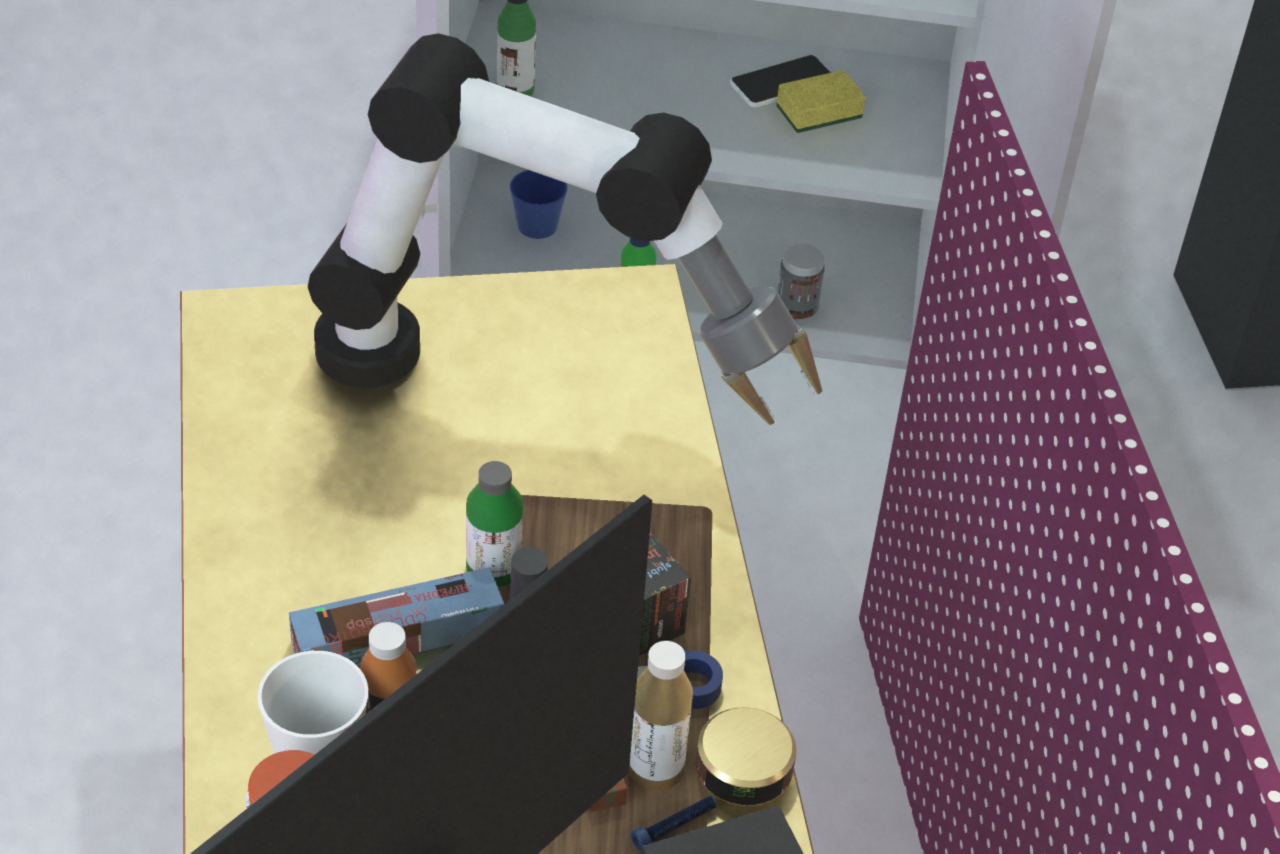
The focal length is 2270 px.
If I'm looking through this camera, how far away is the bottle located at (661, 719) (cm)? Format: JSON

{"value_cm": 188}

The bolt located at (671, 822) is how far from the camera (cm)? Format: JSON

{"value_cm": 191}

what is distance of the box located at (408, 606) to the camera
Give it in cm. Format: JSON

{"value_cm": 203}

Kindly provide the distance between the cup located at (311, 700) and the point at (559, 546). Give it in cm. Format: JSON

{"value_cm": 32}

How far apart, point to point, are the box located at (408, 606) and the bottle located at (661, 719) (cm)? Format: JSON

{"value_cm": 28}

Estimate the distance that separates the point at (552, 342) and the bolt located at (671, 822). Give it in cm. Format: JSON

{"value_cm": 61}

